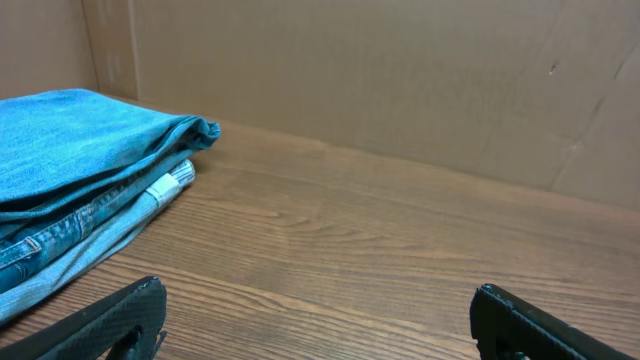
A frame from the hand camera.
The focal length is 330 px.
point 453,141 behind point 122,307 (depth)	52.6 cm
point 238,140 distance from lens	57.1 cm
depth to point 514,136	58.3 cm
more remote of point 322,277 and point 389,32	point 389,32
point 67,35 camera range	58.4 cm
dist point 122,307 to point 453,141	61.0 cm
